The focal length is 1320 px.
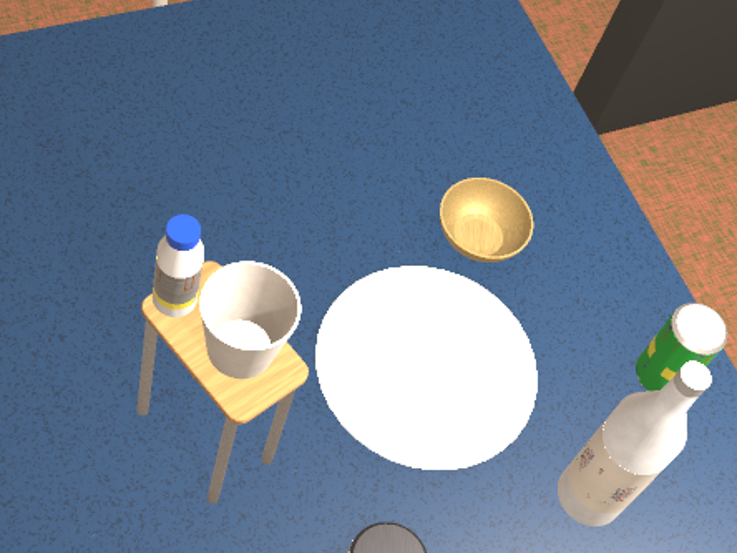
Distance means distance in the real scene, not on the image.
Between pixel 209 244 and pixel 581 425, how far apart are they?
48.4cm

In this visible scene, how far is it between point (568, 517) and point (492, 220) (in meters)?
0.389

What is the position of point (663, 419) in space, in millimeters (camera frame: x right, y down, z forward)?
(285, 138, 1279)

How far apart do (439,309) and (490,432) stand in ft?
0.544

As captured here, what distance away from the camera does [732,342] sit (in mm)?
2501

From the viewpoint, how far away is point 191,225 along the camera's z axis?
1.154 metres

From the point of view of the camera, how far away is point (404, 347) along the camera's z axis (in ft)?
5.022

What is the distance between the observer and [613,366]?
5.175 feet

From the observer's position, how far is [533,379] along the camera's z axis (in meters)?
1.524

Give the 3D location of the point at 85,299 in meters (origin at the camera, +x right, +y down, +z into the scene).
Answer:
(-0.321, 0.026, 1.488)

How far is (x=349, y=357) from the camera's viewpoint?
1.505m

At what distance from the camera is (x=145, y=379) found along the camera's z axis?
1.355m

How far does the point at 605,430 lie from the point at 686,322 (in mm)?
204

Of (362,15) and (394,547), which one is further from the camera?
(362,15)

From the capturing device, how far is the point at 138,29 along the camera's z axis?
1702 millimetres
